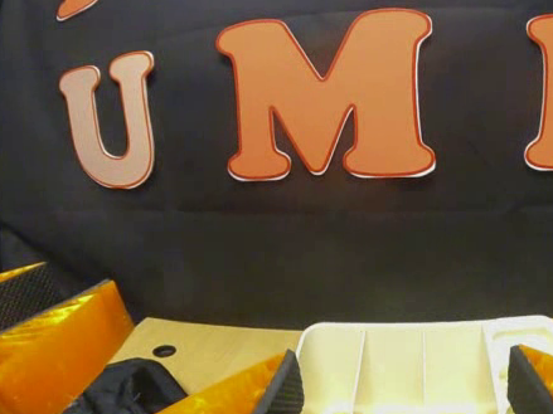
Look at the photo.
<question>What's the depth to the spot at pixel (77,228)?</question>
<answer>88.7 cm</answer>
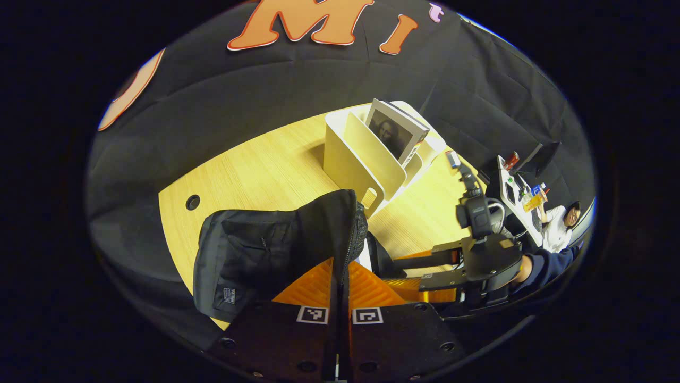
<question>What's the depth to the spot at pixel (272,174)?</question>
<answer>48.9 cm</answer>
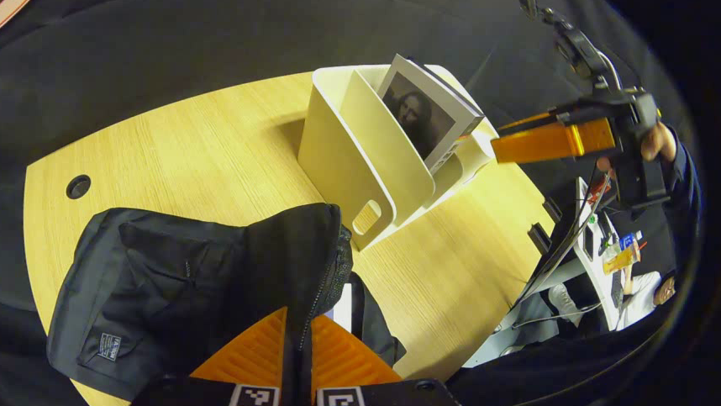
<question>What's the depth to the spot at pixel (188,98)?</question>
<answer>47.7 cm</answer>
